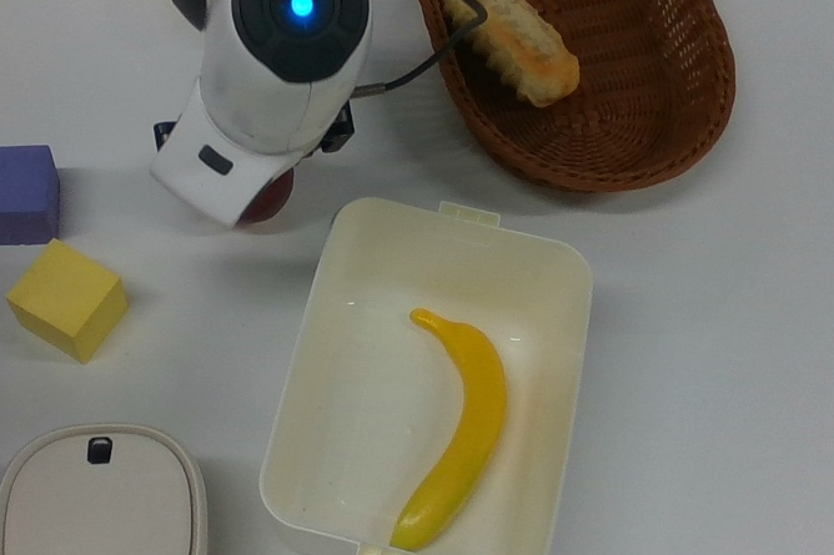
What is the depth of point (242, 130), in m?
0.643
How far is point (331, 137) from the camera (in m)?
0.804
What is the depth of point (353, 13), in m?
0.544
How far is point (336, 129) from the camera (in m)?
0.795
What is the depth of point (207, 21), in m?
0.575
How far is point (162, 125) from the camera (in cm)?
77.8
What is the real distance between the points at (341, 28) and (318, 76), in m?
0.026
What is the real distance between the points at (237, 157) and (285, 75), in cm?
13.1
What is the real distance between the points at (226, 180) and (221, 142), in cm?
2.3
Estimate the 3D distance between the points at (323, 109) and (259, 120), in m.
0.036
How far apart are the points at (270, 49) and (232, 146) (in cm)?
13.7
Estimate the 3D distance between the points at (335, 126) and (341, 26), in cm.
25.5
